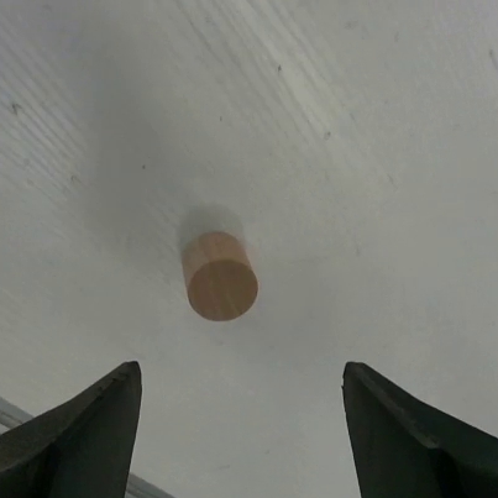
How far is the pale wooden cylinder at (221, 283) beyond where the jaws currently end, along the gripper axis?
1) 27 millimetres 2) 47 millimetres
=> 2
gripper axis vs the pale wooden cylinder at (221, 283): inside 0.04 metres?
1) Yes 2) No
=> 1
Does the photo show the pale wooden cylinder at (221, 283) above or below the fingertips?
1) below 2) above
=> 2
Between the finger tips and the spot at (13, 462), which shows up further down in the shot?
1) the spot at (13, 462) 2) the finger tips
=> 1
